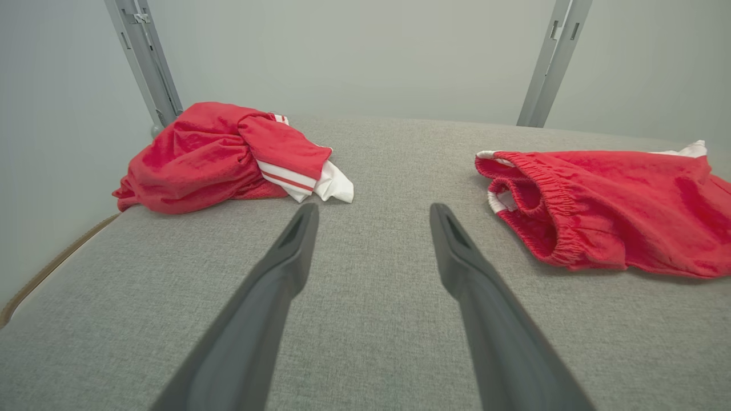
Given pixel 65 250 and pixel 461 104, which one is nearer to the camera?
pixel 65 250

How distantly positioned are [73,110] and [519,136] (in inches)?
30.82

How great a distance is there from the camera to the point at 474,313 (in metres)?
0.069

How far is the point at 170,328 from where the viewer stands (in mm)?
183

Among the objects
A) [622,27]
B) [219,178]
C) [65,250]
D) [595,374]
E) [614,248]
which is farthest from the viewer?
[622,27]

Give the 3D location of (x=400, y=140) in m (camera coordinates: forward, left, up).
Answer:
(0.380, -0.048, 0.077)

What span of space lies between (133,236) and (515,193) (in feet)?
1.122

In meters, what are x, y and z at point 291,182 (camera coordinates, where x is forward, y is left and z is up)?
(0.262, 0.069, 0.013)

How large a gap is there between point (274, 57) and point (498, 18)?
1.778 feet

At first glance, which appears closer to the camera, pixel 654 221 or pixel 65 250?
pixel 654 221

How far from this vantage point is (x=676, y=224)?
0.656 ft

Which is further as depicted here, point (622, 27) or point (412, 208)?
point (622, 27)

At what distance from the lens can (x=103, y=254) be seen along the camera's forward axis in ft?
0.781

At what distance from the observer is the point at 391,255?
0.731 feet

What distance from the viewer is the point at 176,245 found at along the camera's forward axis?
0.236 meters

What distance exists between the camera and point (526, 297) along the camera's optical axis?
19.6cm

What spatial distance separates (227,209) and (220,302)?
0.101m

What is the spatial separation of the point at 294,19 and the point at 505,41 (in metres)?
0.497

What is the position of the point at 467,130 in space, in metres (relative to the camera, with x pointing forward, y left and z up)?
(0.424, -0.156, 0.101)

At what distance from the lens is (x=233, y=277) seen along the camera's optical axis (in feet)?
0.688

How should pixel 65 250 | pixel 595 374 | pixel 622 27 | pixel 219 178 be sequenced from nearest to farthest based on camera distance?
1. pixel 595 374
2. pixel 219 178
3. pixel 65 250
4. pixel 622 27

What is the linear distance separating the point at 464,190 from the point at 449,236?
21.2 cm

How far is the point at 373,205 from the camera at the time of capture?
267 mm
